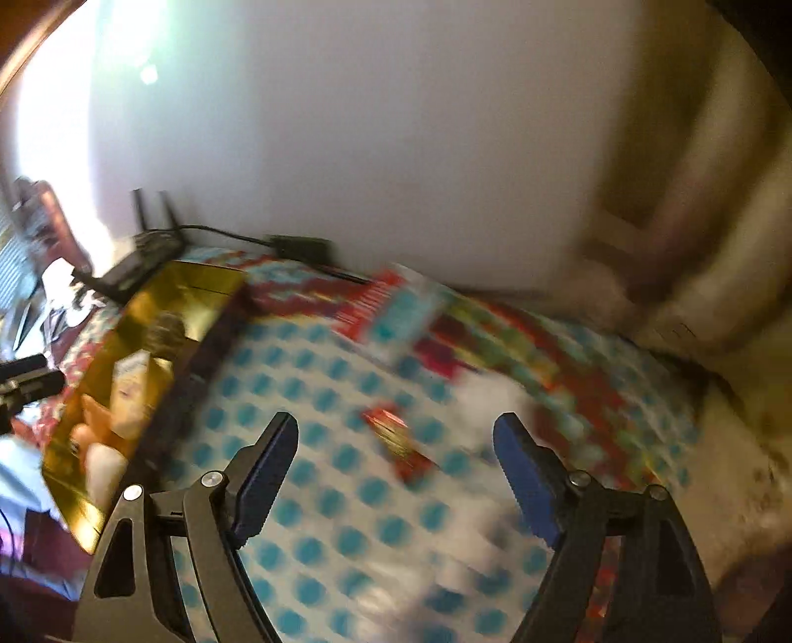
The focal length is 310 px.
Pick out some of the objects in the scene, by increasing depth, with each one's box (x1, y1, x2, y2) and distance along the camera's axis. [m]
red candy wrapper: [362, 407, 434, 484]; 0.207 m
black power adapter: [266, 235, 337, 267]; 0.367 m

